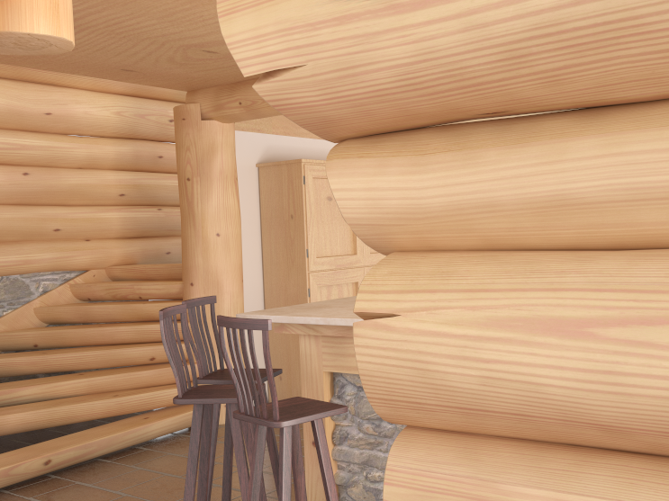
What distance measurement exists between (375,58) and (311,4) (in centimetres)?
24

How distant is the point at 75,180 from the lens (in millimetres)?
7766

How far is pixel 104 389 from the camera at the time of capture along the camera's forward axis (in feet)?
22.5

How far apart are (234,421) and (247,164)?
4.05 meters

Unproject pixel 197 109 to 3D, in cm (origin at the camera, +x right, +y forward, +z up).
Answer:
(-123, 723, 127)

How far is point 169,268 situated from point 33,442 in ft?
6.31

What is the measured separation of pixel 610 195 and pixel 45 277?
6850 millimetres

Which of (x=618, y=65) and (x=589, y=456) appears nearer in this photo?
(x=618, y=65)

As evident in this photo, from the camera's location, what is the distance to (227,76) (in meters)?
6.75

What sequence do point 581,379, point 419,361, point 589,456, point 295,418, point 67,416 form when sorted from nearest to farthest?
point 581,379 < point 589,456 < point 419,361 < point 295,418 < point 67,416

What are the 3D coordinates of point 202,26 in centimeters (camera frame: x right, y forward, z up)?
(-84, 512, 143)

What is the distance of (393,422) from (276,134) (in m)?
6.39

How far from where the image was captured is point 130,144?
27.2ft

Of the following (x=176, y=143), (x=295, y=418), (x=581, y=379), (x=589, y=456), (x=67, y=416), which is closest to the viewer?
(x=581, y=379)

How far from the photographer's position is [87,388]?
6.76m

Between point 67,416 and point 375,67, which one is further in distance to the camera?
point 67,416

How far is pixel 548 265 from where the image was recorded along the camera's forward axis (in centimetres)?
176

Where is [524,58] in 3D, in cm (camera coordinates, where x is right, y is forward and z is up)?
(41, 171, 41)

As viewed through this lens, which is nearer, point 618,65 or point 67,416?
point 618,65

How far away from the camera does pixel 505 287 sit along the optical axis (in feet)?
5.82

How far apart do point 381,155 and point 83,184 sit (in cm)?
628

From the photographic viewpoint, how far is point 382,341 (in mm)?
1934

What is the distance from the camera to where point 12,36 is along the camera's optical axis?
3671 millimetres
